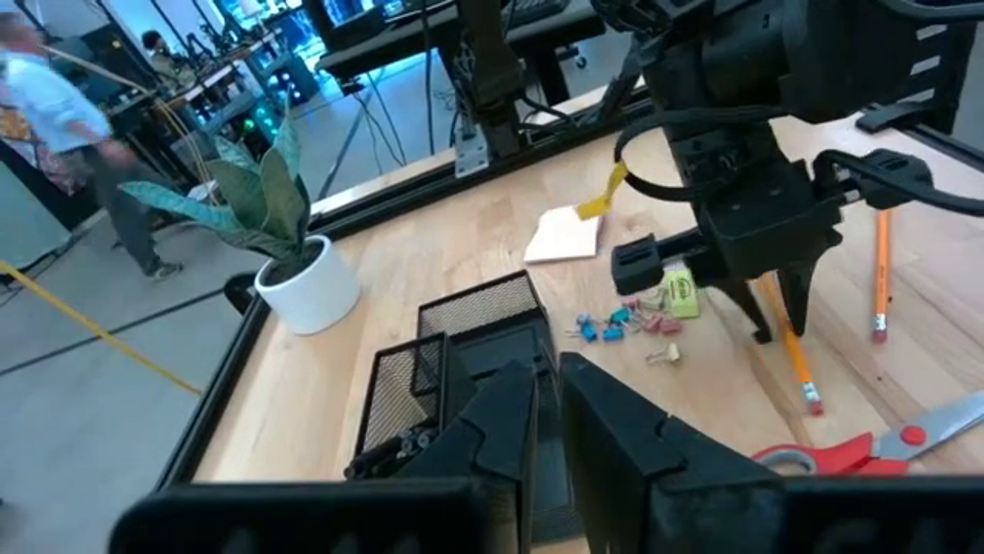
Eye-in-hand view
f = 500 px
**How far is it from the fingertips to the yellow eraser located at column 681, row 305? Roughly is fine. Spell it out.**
thirty-one centimetres

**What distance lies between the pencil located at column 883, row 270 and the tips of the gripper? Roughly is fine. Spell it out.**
thirty-five centimetres

